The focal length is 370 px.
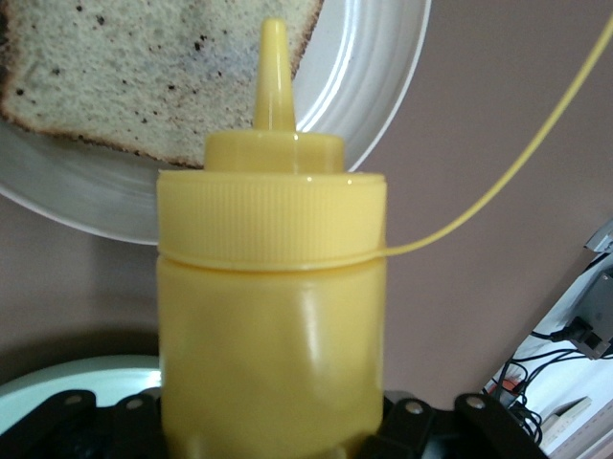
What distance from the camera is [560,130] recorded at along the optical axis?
0.29 metres

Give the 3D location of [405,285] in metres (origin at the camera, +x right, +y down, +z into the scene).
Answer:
(0.086, 0.048, 0.328)

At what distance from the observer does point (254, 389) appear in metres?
0.08

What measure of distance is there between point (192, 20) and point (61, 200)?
93 mm

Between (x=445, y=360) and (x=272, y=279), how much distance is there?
441 millimetres

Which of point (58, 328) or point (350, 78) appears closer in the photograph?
point (350, 78)

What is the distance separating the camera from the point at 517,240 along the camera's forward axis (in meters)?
0.36

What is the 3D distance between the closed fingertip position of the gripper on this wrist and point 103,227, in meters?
0.10

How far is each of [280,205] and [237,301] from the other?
21 mm

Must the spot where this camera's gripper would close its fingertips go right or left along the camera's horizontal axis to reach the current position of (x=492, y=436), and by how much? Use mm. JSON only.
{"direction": "right", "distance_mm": 55}

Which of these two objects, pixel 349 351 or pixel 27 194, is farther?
pixel 27 194

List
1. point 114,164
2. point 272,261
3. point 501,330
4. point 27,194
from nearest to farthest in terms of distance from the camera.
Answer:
point 272,261
point 27,194
point 114,164
point 501,330

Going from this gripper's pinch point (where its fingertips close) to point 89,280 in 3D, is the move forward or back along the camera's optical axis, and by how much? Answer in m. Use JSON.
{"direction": "forward", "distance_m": 0.043}

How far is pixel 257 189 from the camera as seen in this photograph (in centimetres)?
7.1

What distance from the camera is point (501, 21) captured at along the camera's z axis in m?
0.21

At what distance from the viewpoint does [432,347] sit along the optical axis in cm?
41.8

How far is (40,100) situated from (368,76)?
143mm

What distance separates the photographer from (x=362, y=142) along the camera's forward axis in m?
0.20

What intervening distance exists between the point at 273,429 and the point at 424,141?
21.2cm

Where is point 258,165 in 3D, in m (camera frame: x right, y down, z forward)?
(-0.011, -0.014, 0.082)

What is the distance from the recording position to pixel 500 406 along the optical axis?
100 mm

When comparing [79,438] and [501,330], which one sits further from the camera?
[501,330]

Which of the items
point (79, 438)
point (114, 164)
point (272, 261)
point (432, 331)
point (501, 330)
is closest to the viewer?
point (272, 261)

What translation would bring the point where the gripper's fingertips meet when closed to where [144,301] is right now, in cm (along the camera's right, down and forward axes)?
(-9.1, -1.6, 6.5)

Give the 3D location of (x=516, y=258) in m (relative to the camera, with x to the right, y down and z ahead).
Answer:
(0.213, 0.028, 0.378)

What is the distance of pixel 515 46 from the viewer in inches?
8.99

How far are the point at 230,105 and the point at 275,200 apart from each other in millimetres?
111
